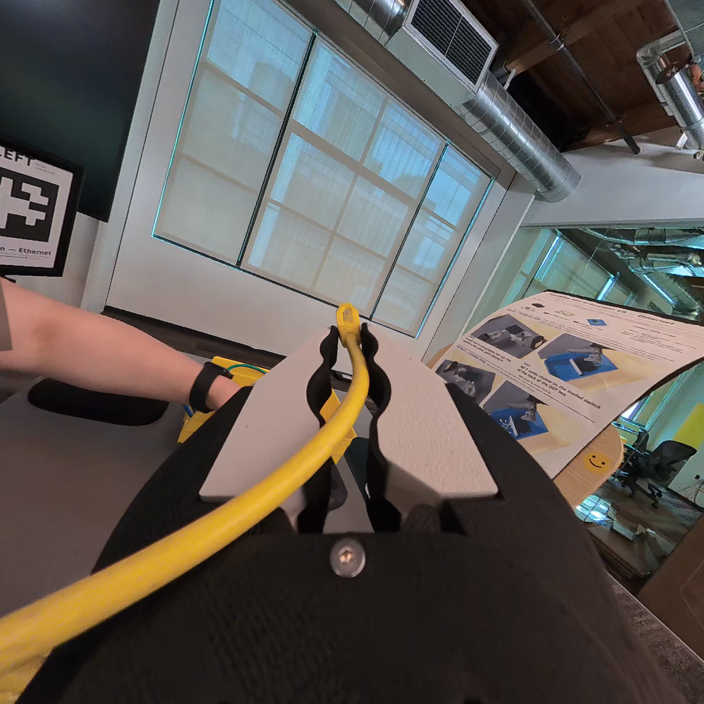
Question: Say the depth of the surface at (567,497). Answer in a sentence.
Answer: From where the picture was taken, the surface at (567,497) is about 33.6 centimetres away.

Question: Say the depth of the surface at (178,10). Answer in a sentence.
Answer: From where the picture was taken, the surface at (178,10) is about 209.8 centimetres away.

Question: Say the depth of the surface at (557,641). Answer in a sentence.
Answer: From where the picture was taken, the surface at (557,641) is about 4.1 centimetres away.

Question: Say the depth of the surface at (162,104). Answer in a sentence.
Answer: From where the picture was taken, the surface at (162,104) is about 224.2 centimetres away.

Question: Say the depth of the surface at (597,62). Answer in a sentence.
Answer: From where the picture was taken, the surface at (597,62) is about 238.1 centimetres away.

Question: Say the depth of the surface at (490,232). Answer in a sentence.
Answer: From where the picture was taken, the surface at (490,232) is about 348.5 centimetres away.

